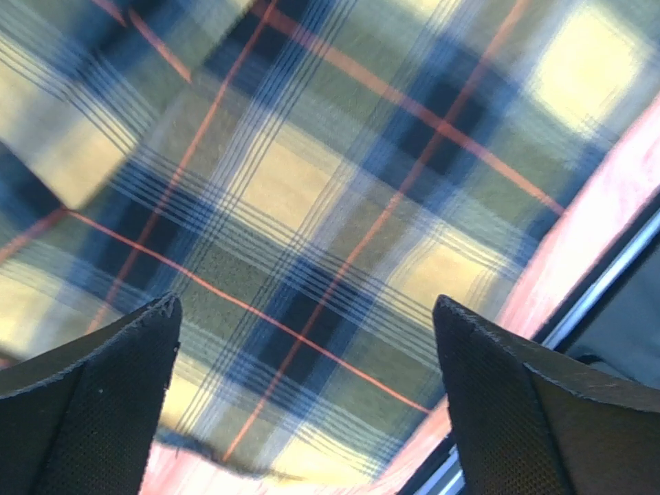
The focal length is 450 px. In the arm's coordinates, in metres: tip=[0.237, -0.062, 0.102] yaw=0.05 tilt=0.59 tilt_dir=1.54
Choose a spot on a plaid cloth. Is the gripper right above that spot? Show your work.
Plaid cloth: at (296, 196)
Spot straight below the gripper: (298, 237)
Gap right in the image: about -0.001 m
Gap up in the image: about 0.022 m
Image right, in the arm's axes = (cos(yaw), sin(yaw)) = (cos(0.05), sin(0.05)) = (0.999, 0.050)
Image up, in the arm's axes = (-sin(yaw), cos(yaw)) = (-0.050, 0.999)
Move = gap right * image right + gap up * image up = -0.001 * (0.999, 0.050) + 0.022 * (-0.050, 0.999) = (-0.002, 0.022) m
New position = tip + move = (0.237, -0.062) + (-0.002, 0.022) = (0.235, -0.040) m
Length of the move = sqrt((-0.002)^2 + 0.022^2) = 0.022 m
Lined up (within 0.02 m)? 0.022 >= 0.02, so no
